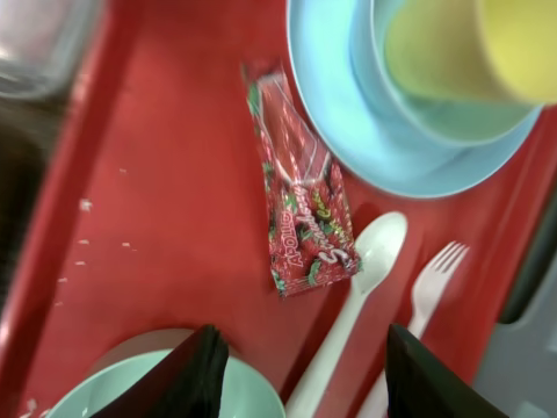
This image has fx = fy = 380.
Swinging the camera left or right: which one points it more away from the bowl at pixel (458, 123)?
Left
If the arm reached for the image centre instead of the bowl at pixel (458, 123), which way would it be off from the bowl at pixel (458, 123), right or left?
Left
